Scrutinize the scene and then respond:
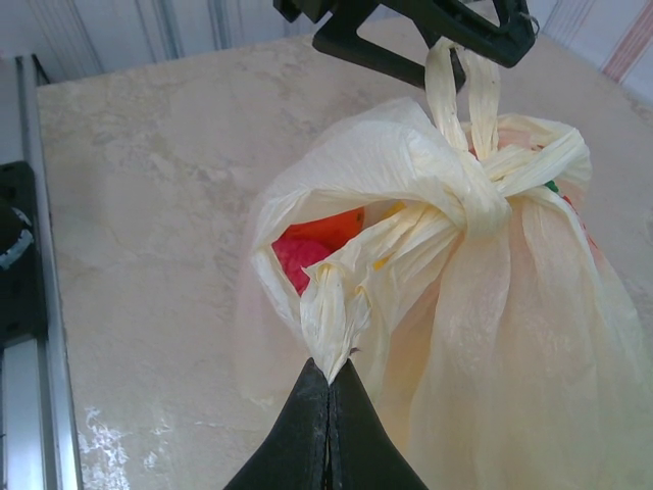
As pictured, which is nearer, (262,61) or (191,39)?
(262,61)

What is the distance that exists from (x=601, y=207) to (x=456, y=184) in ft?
1.170

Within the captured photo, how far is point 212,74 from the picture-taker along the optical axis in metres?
0.515

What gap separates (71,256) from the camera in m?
0.346

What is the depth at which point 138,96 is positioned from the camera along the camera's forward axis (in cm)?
48.2

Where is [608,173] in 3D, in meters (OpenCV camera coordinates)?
(0.316, -0.077, 0.442)

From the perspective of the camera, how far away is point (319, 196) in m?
0.157

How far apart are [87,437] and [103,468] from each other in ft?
0.079

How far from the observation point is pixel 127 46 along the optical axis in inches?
22.26

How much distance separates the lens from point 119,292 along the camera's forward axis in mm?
329

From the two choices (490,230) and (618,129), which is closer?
(490,230)

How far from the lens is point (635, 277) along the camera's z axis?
1.184ft

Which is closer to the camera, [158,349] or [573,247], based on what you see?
[573,247]

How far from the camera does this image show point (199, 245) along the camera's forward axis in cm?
35.9

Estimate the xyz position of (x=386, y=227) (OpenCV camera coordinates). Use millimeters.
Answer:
(22, -5, 141)

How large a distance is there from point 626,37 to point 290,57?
0.470m

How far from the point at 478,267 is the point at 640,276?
30.2 cm

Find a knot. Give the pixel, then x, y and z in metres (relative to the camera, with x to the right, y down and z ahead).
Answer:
(480, 199), at (0.056, -0.016, 0.145)
